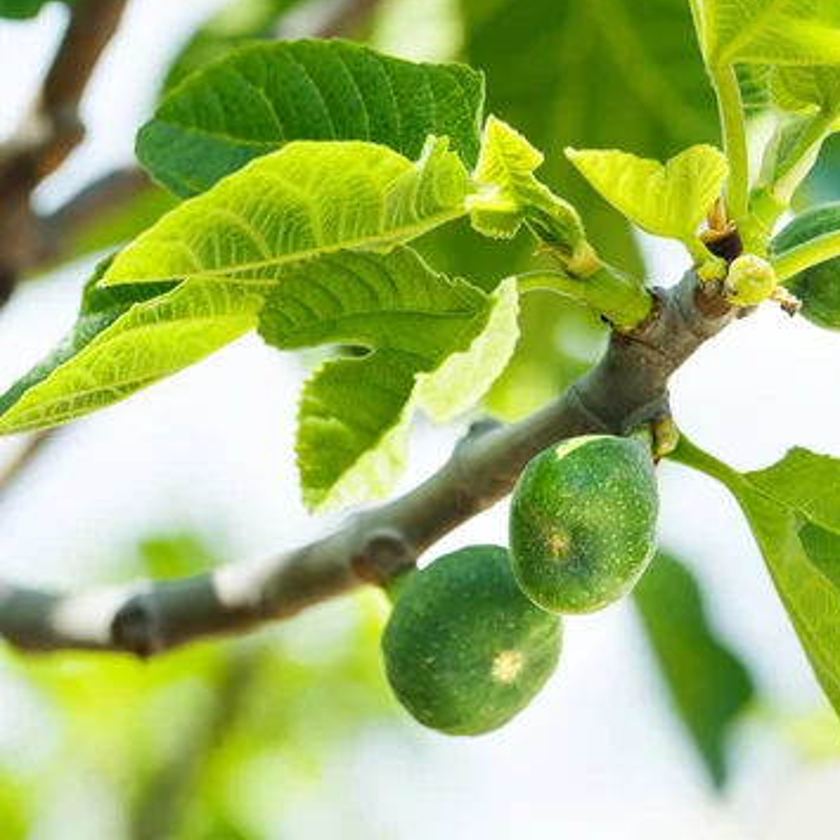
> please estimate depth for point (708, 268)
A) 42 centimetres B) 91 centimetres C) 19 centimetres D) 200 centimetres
A)
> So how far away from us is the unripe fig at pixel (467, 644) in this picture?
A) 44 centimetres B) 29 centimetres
A)
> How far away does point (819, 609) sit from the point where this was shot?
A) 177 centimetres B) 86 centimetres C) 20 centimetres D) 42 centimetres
D)
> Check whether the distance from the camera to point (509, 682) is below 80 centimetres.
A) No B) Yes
B)
